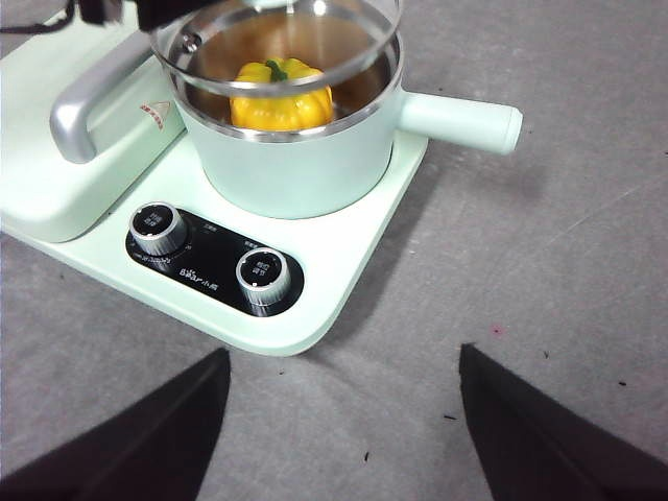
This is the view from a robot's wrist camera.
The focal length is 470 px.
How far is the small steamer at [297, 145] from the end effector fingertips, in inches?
approx. 7.3 inches
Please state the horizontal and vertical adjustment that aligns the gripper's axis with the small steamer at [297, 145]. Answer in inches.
1.1 inches left; 1.1 inches up
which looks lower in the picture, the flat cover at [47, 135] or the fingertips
the fingertips
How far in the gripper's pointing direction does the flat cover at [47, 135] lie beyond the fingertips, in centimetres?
approx. 24.7 centimetres
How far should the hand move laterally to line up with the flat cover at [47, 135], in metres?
0.215 metres left
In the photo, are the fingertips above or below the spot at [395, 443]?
above
